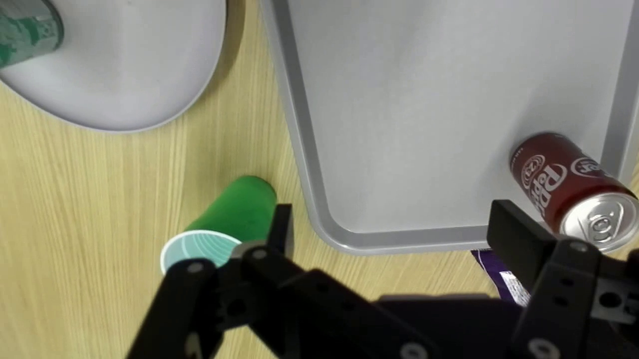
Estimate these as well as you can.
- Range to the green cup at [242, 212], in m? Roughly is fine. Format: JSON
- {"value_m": 0.32}
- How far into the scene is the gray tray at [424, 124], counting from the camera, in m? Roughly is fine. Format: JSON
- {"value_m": 0.34}
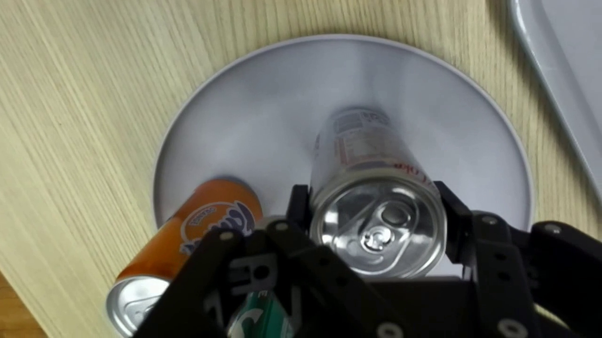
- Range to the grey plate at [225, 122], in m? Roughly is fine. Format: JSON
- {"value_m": 0.23}
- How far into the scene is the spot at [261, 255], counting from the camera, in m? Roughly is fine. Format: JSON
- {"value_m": 0.11}
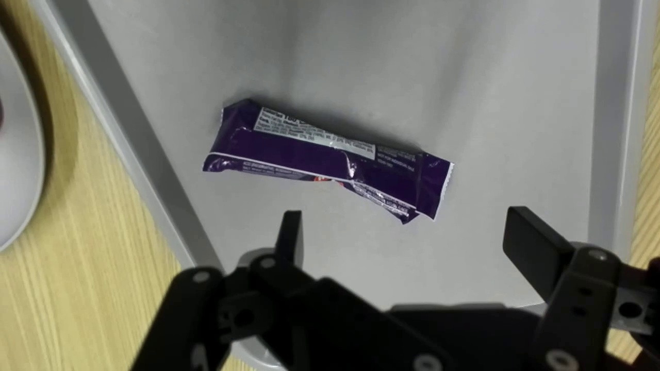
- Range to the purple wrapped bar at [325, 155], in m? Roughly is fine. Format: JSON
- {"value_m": 0.21}
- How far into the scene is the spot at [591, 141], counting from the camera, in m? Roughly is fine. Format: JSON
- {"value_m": 0.24}
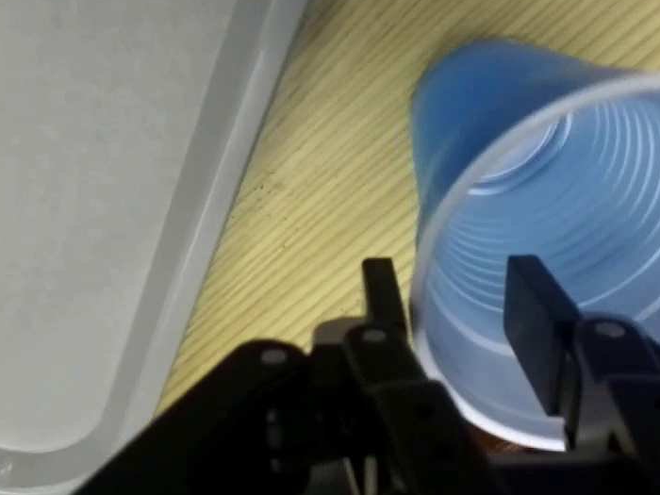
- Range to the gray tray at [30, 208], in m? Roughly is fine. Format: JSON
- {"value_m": 0.26}
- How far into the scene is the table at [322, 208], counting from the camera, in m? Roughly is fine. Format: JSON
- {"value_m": 0.27}
